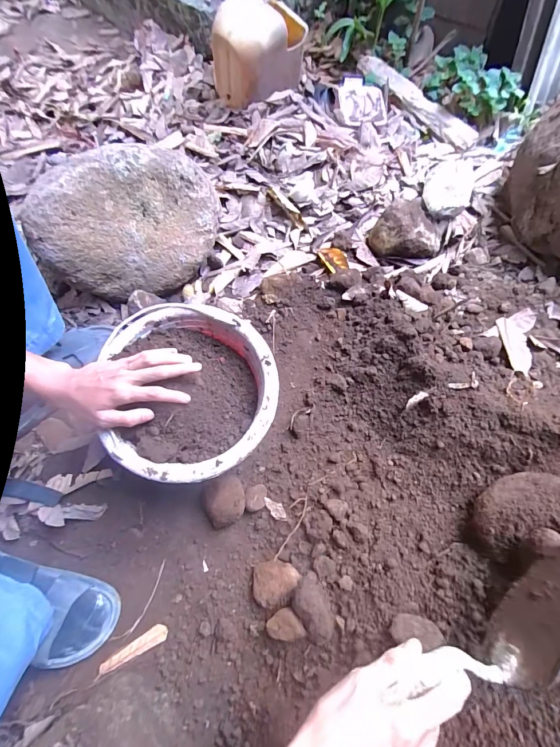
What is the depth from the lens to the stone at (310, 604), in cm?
44.8
